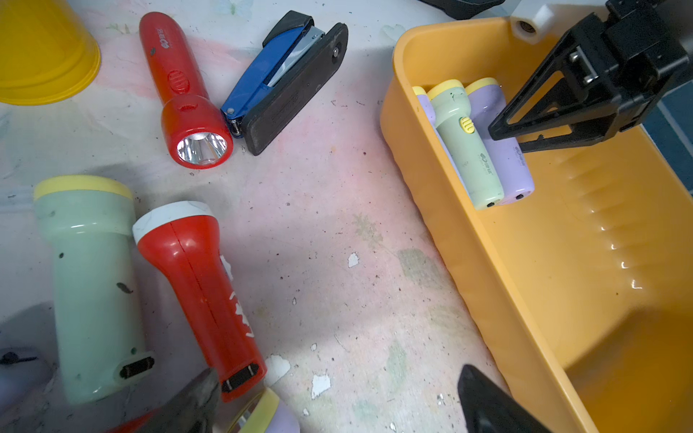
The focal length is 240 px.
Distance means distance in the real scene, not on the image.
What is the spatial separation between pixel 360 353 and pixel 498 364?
0.380ft

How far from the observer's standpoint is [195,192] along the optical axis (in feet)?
0.662

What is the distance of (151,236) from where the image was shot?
0.146 m

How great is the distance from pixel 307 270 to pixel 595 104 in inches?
9.25

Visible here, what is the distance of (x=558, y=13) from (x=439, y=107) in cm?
11.1

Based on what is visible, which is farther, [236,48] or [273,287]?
[236,48]

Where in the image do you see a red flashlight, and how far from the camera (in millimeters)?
(202,292), 149 millimeters

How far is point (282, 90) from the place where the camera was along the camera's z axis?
20.6 centimetres

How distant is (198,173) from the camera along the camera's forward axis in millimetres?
207

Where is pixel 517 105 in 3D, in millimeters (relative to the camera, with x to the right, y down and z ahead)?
(152, -100, 205)

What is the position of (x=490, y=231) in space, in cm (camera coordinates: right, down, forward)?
(15.7, 0.0, 25.0)

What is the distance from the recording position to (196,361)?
6.67 inches

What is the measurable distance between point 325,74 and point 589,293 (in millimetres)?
353

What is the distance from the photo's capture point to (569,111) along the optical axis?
17.9 cm

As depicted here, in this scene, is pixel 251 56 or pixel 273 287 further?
pixel 251 56

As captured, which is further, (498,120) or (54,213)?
(498,120)

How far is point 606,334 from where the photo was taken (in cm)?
25.0

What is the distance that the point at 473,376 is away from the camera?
0.275ft
